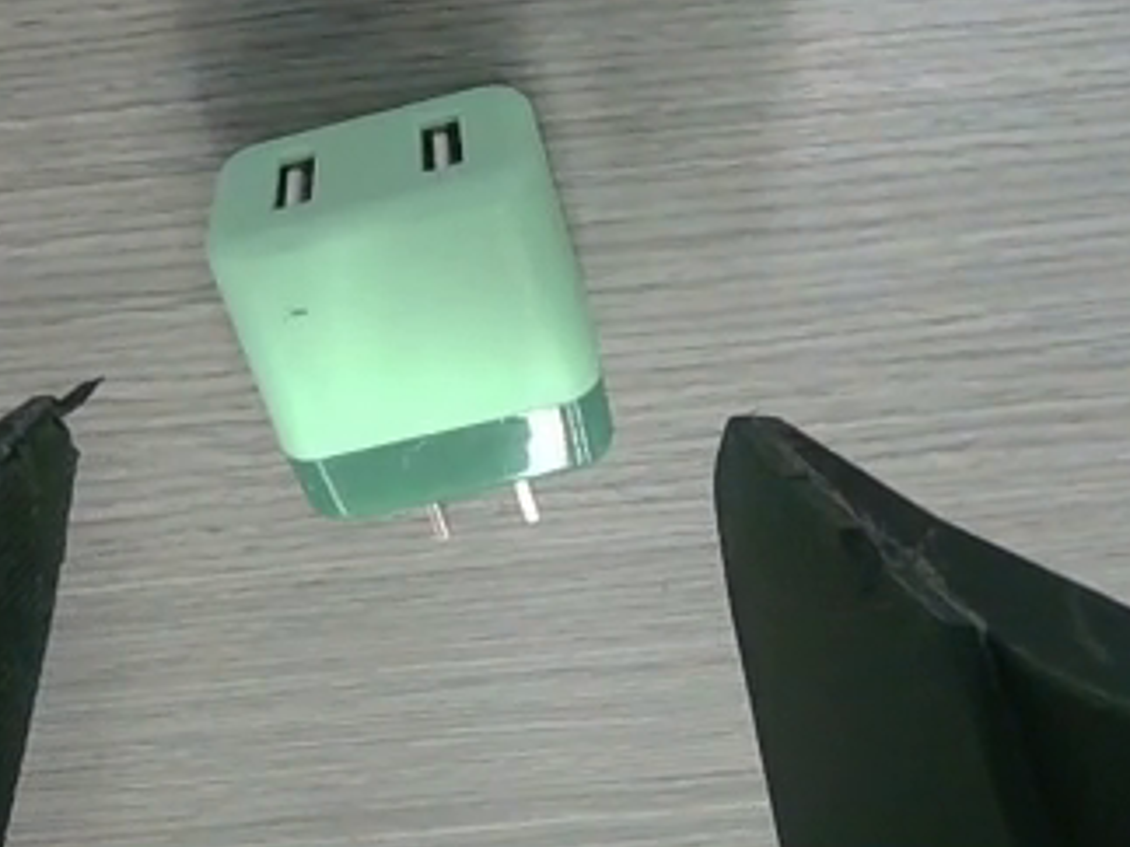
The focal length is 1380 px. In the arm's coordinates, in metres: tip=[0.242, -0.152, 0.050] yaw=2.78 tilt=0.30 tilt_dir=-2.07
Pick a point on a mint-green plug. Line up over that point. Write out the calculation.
Mint-green plug: at (407, 302)
Spot straight below the gripper: (401, 349)
Gap right in the picture ≈ 0.001 m
Gap up in the picture ≈ 0.007 m
Picture right, in the arm's axes = (cos(yaw), sin(yaw)) = (cos(2.78), sin(2.78)) = (-0.935, 0.354)
Picture up, in the arm's axes = (-sin(yaw), cos(yaw)) = (-0.354, -0.935)
Move = gap right · picture right + gap up · picture up = 0.001 · (-0.935, 0.354) + 0.007 · (-0.354, -0.935) = (-0.003, -0.006) m
New position = tip + move = (0.242, -0.152) + (-0.003, -0.006) = (0.239, -0.158) m
Length of the move = √((-0.003)² + (-0.006)²) = 0.007 m
Lined up to begin with (within 0.02 m)? 0.007 < 0.02, so yes
